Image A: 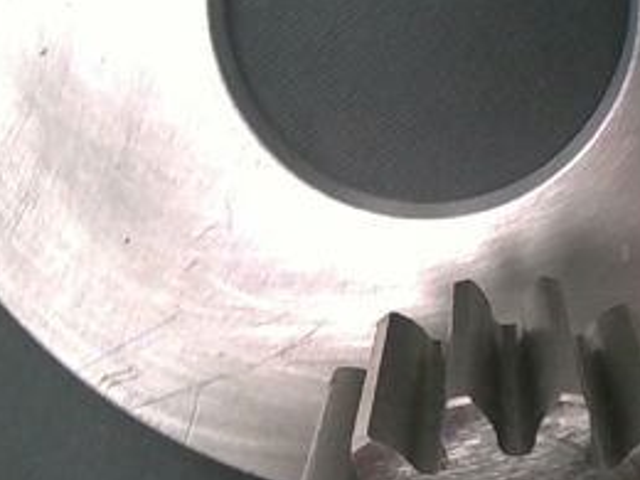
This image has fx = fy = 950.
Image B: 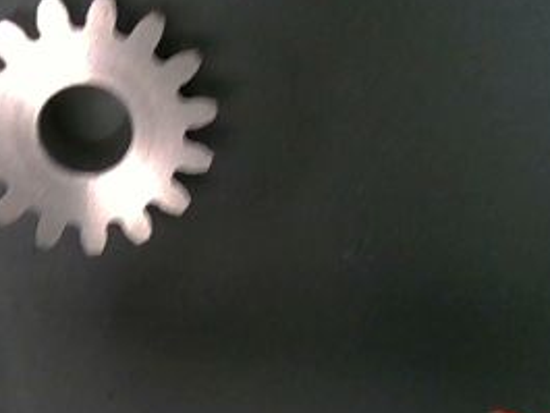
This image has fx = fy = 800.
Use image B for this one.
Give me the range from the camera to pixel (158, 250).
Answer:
About 6.3 inches from the camera.
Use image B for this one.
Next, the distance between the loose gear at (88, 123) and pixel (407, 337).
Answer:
Around 3.2 inches.
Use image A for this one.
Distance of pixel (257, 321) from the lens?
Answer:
5.0 inches.
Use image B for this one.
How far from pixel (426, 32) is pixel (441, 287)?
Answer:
~2.1 inches
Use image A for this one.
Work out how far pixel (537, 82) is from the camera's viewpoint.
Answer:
It's 4.5 inches away.
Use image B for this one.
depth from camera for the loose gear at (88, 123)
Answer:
Its depth is about 5.9 inches.
